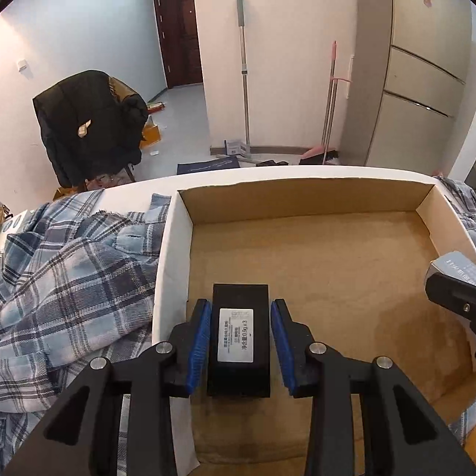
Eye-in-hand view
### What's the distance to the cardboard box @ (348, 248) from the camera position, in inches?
It's roughly 6 in from the lens.

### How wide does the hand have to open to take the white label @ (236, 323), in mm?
roughly 18 mm

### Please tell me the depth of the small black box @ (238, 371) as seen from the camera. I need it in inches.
4 in.

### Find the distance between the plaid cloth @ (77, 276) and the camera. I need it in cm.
Estimated at 14 cm.

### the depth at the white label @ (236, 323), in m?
0.12 m from the camera.

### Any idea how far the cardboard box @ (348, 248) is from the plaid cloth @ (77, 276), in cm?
My estimate is 21 cm.

